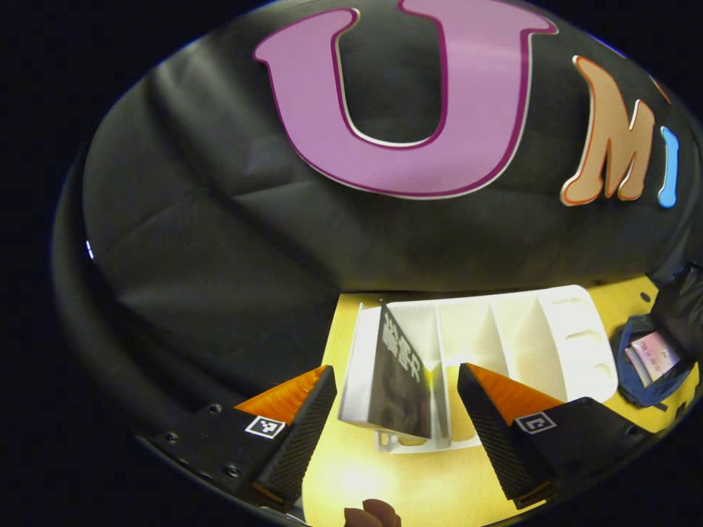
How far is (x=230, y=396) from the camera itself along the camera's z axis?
0.463m

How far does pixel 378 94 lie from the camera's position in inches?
7.49

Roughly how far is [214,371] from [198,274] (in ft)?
0.985

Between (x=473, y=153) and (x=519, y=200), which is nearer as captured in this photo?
(x=473, y=153)

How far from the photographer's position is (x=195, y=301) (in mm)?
368

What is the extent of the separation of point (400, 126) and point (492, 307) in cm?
30.4

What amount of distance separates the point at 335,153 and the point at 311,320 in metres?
0.439

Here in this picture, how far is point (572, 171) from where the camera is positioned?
189 millimetres

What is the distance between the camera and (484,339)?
1.105 ft

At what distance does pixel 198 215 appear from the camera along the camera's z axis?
31.0cm

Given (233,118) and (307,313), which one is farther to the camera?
(307,313)

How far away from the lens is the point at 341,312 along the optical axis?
56.4 centimetres

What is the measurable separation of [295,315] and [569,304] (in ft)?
1.816

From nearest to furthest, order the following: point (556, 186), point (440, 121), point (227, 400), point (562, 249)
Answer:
point (440, 121) → point (556, 186) → point (562, 249) → point (227, 400)

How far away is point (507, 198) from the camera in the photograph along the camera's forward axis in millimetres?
260

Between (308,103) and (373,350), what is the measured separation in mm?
305

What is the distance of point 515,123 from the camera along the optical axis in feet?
0.396

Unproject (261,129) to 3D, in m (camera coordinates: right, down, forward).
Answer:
(-0.128, -0.195, 0.243)

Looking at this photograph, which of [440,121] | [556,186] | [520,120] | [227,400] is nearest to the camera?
[520,120]

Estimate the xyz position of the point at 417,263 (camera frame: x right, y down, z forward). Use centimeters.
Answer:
(11.4, 0.1, 39.9)

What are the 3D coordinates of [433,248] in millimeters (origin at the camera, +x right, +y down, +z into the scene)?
(132, -28, 361)

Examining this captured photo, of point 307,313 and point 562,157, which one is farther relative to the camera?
point 307,313

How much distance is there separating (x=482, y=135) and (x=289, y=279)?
0.420m
